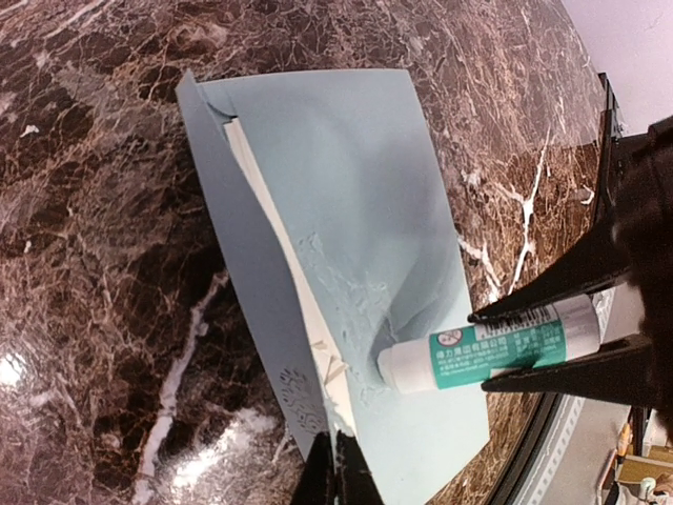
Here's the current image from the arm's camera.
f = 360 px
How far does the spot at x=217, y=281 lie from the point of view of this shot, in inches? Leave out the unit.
4.4
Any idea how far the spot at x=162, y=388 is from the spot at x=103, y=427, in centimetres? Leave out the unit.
2.4
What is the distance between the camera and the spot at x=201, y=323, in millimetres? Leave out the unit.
109
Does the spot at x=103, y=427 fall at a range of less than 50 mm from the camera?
No
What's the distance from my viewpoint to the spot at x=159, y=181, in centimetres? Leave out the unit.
10.3
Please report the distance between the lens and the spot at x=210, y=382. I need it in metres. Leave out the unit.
0.109
